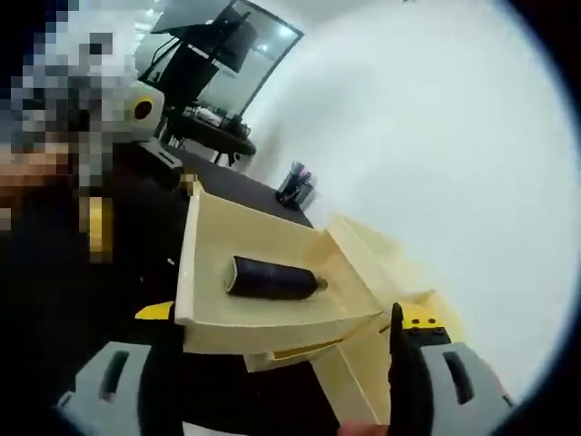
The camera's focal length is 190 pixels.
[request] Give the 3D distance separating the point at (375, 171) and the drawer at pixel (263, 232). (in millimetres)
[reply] 409 millimetres
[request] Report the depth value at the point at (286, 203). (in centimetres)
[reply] 62.8 centimetres or so.
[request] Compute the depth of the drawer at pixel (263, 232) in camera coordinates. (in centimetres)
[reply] Estimated at 21.0 centimetres.
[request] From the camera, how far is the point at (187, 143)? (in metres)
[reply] I'd estimate 1.938 metres.
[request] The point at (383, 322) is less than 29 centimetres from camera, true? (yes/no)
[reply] Yes
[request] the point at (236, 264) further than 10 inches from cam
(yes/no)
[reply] No
